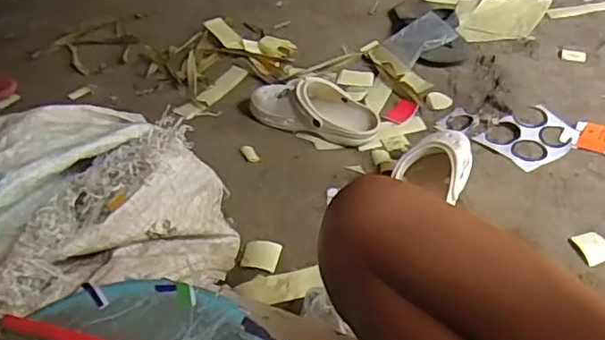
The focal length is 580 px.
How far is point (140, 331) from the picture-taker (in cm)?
40.4

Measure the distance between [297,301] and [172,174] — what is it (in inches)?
8.81

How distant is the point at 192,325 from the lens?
1.318ft

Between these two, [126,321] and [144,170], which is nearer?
[126,321]

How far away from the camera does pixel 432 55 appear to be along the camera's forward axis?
1147 millimetres

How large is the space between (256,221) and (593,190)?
1.627 feet

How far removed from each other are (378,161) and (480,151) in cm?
17.1

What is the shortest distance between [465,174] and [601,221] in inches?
7.87

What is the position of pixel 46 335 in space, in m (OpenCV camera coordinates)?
(-0.167, 0.108, 0.395)

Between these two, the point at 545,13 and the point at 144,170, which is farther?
the point at 545,13

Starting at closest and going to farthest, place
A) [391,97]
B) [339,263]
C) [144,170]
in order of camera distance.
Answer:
[339,263], [144,170], [391,97]

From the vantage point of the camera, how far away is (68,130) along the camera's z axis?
25.01 inches

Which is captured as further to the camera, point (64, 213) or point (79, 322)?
point (64, 213)

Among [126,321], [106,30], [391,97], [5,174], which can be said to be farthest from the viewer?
[106,30]

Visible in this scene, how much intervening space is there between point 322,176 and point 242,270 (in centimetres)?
22.0

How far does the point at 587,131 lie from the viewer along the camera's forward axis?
0.89 m

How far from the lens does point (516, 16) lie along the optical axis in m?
1.22

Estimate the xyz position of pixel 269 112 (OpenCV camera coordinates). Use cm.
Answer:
(-5.7, -10.2, 103.7)

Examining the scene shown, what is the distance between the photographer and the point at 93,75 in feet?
4.01

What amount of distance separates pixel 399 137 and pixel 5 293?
2.220 feet

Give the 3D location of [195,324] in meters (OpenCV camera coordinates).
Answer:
(-0.073, 0.106, 0.402)

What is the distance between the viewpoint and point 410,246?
0.44 metres

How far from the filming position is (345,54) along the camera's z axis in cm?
119.5
